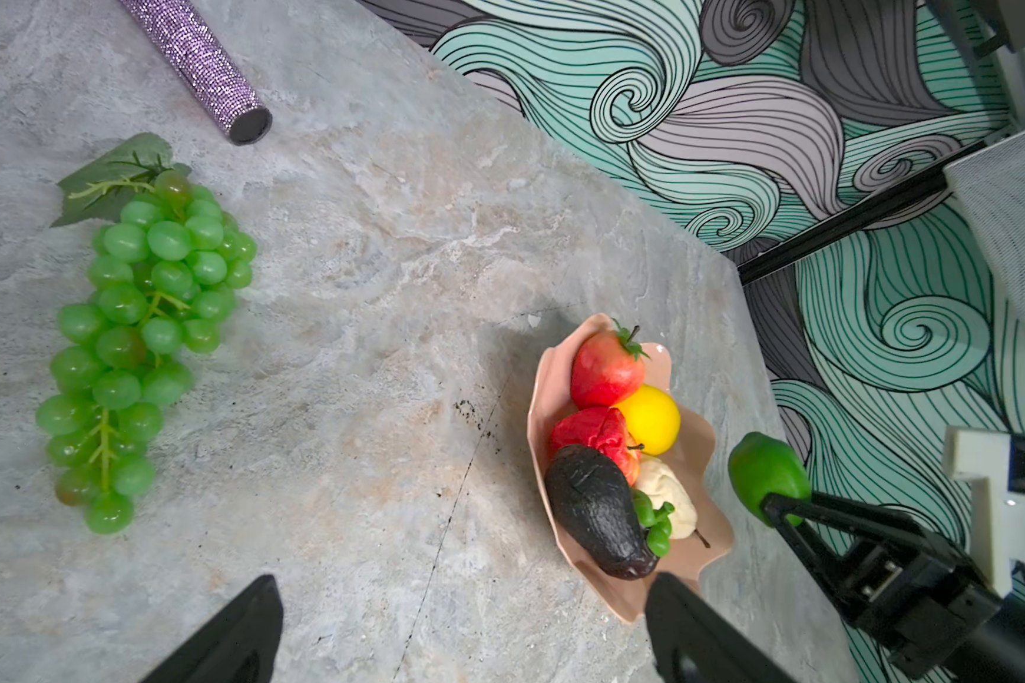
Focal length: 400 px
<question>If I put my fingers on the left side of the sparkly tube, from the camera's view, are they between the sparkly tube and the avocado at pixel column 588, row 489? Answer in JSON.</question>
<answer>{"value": "no"}</answer>
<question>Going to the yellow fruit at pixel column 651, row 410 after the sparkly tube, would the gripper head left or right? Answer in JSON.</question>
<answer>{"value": "right"}</answer>
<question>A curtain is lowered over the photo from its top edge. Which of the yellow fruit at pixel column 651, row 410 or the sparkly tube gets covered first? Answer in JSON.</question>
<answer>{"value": "the sparkly tube"}</answer>
